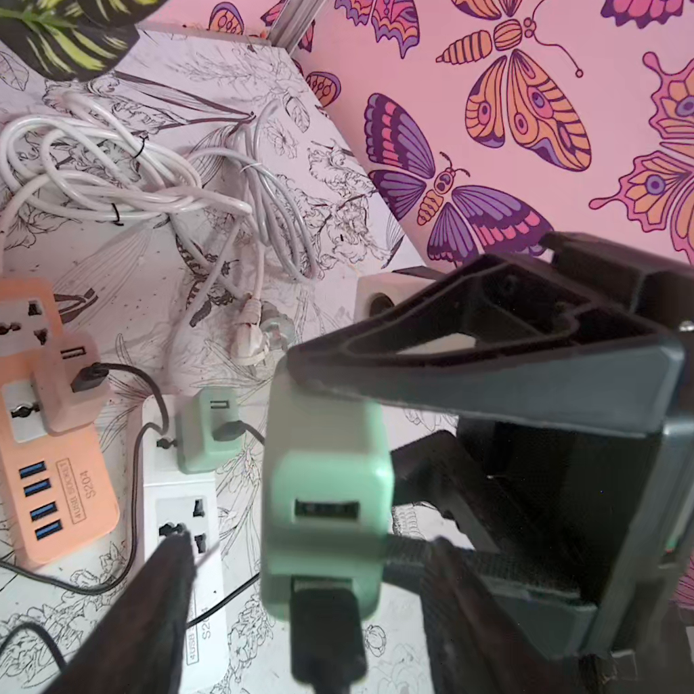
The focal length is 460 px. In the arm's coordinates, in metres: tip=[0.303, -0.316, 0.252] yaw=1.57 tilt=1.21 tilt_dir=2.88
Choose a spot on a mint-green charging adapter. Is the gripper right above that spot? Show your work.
Mint-green charging adapter: pixel (330, 476)
Spot straight below the gripper: (311, 562)
Error right in the image ≈ -0.010 m (measured parallel to the ground, though from here the point appears right of the landing spot)
Error up in the image ≈ 0.010 m
Image right, in the arm's axes = (cos(yaw), sin(yaw)) = (cos(1.57), sin(1.57)) = (0.001, 1.000)
Image up, in the arm's axes = (-sin(yaw), cos(yaw)) = (-1.000, 0.001)
Move = error right × image right + error up × image up = -0.010 × (0.001, 1.000) + 0.010 × (-1.000, 0.001) = (-0.010, -0.010) m
Target = tip + move = (0.303, -0.316) + (-0.010, -0.010) = (0.293, -0.326) m
Distance to move = √((-0.010)² + (-0.010)²) = 0.014 m
Lined up (within 0.02 m)? 0.014 < 0.02, so yes
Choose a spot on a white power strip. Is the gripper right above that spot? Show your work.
White power strip: pixel (177, 500)
Spot straight below the gripper: (311, 562)
Error right in the image ≈ 0.040 m (measured parallel to the ground, though from here the point appears left of the landing spot)
Error up in the image ≈ 0.068 m
Image right, in the arm's axes = (cos(yaw), sin(yaw)) = (cos(1.57), sin(1.57)) = (0.001, 1.000)
Image up, in the arm's axes = (-sin(yaw), cos(yaw)) = (-1.000, 0.001)
Move = error right × image right + error up × image up = 0.040 × (0.001, 1.000) + 0.068 × (-1.000, 0.001) = (-0.068, 0.040) m
Target = tip + move = (0.303, -0.316) + (-0.068, 0.040) = (0.235, -0.276) m
Distance to move = √((-0.068)² + 0.040²) = 0.079 m
Lined up (within 0.02 m)? 0.079 ≥ 0.02, so no
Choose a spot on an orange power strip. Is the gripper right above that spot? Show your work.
Orange power strip: pixel (59, 493)
Spot straight below the gripper: (311, 562)
Error right in the image ≈ -0.027 m
Error up in the image ≈ 0.060 m
Image right, in the arm's axes = (cos(yaw), sin(yaw)) = (cos(1.57), sin(1.57)) = (0.001, 1.000)
Image up, in the arm's axes = (-sin(yaw), cos(yaw)) = (-1.000, 0.001)
Move = error right × image right + error up × image up = -0.027 × (0.001, 1.000) + 0.060 × (-1.000, 0.001) = (-0.060, -0.027) m
Target = tip + move = (0.303, -0.316) + (-0.060, -0.027) = (0.243, -0.343) m
Distance to move = √((-0.060)² + (-0.027)²) = 0.066 m
Lined up (within 0.02 m)? 0.066 ≥ 0.02, so no
